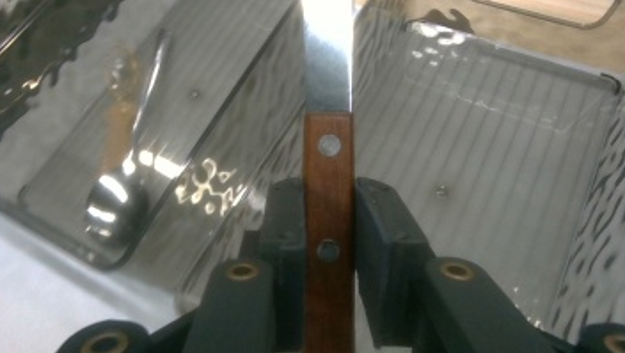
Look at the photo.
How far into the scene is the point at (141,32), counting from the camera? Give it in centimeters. 31.1
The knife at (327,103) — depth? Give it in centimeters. 9.0
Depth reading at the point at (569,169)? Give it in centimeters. 24.3
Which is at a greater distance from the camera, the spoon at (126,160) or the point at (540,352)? spoon at (126,160)
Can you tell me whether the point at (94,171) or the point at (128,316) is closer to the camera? point at (128,316)
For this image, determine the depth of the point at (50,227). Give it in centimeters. 24.8
